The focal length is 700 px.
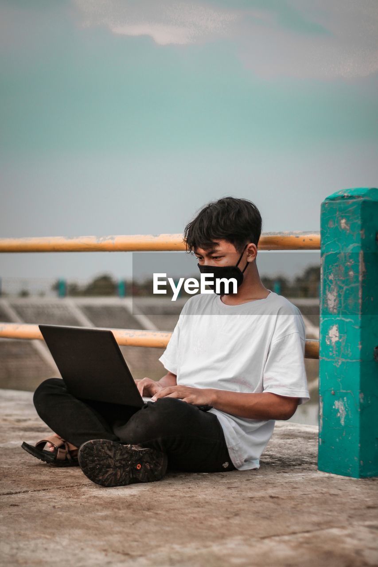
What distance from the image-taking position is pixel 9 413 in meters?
3.17

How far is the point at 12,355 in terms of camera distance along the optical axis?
60.0 ft

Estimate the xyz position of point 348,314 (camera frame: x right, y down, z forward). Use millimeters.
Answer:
(430, 83, 1887)

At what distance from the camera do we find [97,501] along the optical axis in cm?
166

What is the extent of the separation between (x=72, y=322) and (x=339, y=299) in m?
19.7

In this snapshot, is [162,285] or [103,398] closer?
[103,398]

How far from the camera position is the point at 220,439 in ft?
6.32

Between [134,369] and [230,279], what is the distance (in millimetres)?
15411

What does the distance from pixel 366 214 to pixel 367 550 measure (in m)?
0.92

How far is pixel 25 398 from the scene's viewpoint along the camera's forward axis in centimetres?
366

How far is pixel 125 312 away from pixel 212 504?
64.6 feet

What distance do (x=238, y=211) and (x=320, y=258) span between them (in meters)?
0.31

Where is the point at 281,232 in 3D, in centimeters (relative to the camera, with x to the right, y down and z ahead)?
(29, -16, 219)

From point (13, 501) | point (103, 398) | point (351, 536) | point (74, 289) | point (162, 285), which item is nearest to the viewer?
point (351, 536)

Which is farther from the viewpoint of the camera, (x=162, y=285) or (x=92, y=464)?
(x=162, y=285)

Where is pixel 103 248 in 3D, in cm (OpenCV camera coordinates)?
(-34, -14, 275)

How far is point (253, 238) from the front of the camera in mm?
2139

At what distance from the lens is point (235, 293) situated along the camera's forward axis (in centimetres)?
214

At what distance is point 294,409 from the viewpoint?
1.94 meters

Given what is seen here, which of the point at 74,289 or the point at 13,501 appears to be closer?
the point at 13,501

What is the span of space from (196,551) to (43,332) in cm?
99

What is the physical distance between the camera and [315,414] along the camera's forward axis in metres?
8.21

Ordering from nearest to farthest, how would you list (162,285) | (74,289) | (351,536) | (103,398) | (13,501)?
(351,536)
(13,501)
(103,398)
(162,285)
(74,289)
